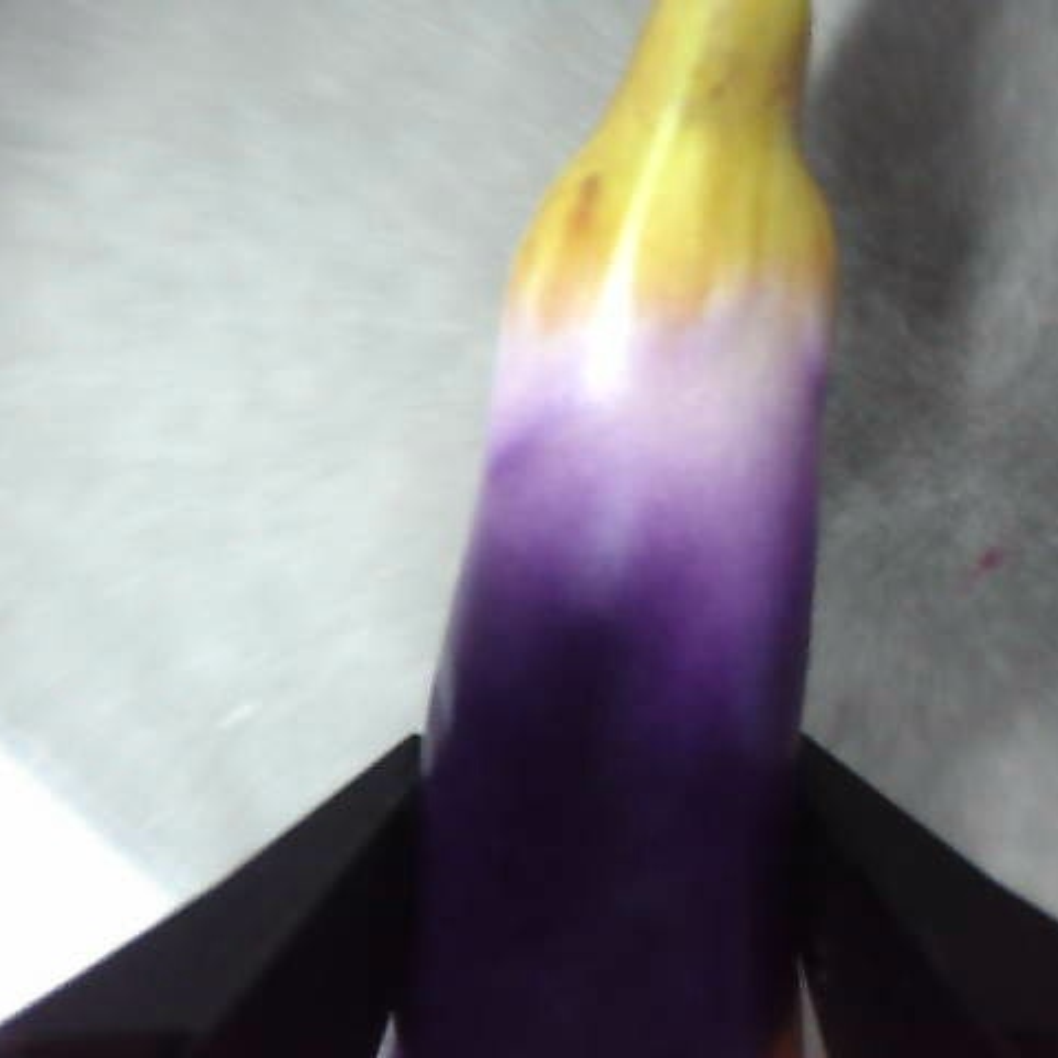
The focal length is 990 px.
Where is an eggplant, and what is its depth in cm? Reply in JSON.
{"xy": [635, 660], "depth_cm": 8.4}
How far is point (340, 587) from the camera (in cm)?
16.6
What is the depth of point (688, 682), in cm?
8.4
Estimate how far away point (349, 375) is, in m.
0.157
